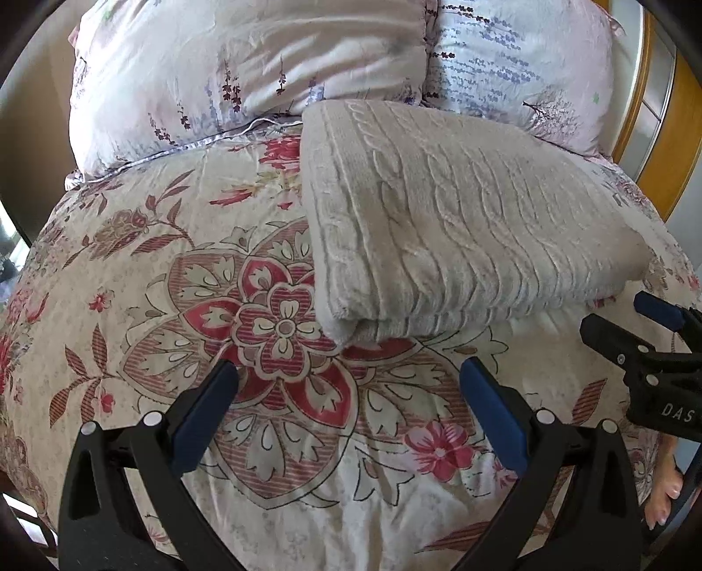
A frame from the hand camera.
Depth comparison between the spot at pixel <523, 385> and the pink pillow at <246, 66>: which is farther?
pink pillow at <246, 66>
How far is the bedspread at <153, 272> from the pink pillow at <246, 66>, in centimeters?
23.0
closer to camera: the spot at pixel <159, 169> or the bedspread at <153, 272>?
bedspread at <153, 272>
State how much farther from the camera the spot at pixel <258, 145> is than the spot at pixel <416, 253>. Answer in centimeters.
14.6
